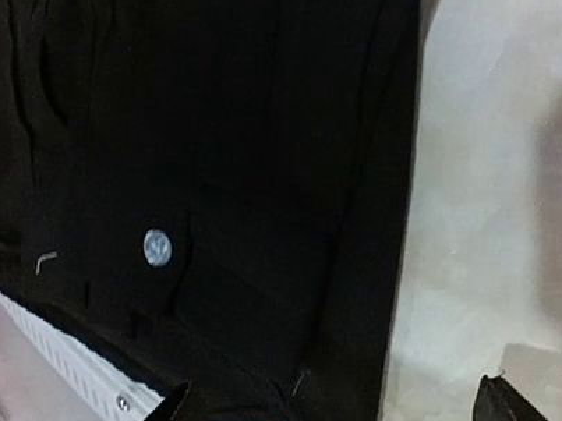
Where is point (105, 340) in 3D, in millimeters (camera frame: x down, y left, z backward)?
(63, 85, -213)

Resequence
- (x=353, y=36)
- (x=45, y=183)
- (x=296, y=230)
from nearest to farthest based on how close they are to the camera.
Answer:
(x=353, y=36) → (x=296, y=230) → (x=45, y=183)

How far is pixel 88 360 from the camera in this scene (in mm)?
263

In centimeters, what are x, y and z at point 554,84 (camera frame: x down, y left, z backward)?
(-2.6, -5.7, -8.6)

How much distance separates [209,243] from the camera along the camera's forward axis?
0.491 ft

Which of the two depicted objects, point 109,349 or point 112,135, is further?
point 109,349

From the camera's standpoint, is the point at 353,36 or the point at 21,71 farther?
the point at 21,71

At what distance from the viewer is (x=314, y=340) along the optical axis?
0.459ft

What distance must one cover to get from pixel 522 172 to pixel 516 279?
0.027 metres

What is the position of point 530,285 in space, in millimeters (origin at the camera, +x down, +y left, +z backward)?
(19, -59, -102)

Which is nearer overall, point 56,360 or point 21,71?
point 21,71

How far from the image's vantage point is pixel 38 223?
0.212 metres

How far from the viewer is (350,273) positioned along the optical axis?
12.7 centimetres

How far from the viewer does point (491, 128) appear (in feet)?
0.320

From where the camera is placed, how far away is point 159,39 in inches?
5.60

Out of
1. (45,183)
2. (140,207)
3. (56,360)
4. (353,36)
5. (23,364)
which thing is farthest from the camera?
(23,364)

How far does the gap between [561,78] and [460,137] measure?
27mm

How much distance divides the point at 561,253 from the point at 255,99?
88 millimetres

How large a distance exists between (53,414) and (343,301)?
0.360 metres

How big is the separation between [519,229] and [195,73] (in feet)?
0.328

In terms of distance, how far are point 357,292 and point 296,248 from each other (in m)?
0.020

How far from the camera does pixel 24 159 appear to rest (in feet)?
0.743

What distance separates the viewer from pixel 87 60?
16.4 cm
